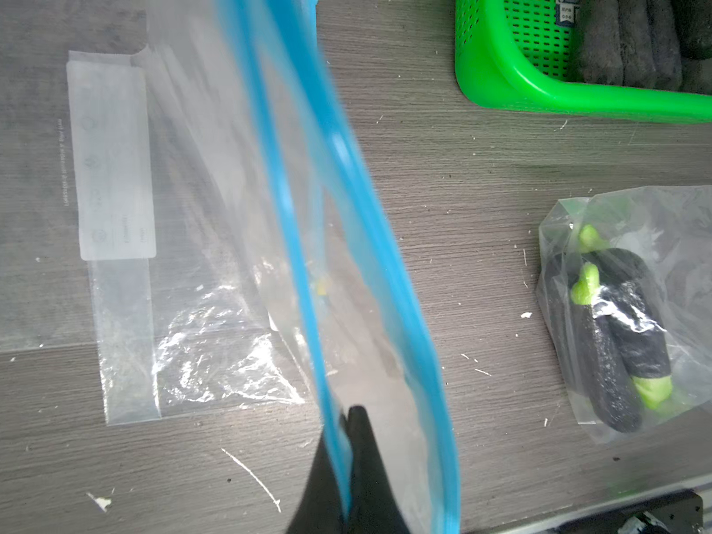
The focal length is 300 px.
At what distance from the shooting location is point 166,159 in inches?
8.73

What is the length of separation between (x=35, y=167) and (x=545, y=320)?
0.46 m

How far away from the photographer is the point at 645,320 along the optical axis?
264mm

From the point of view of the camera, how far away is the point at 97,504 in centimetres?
23.0

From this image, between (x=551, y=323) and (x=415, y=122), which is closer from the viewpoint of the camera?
(x=415, y=122)

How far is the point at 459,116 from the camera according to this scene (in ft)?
0.94

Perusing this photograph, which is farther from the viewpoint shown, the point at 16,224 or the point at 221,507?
the point at 221,507

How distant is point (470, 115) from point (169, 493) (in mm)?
409

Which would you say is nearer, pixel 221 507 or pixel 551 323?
pixel 221 507

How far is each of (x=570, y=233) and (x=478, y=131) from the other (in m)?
0.12

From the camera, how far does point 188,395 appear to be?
0.24m

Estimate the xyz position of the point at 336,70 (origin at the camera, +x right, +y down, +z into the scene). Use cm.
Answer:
(-1.7, -15.9, 25.2)

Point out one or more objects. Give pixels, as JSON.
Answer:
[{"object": "blue zipper", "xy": [289, 226]}, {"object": "clear zip-top bag", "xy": [203, 287]}]

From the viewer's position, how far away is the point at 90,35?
0.20 m

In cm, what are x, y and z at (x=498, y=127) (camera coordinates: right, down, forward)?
(13.9, -12.9, 29.7)

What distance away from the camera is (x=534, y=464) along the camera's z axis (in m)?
0.34

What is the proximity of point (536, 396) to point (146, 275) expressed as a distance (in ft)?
1.28

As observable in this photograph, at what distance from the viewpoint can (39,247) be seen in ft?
0.67
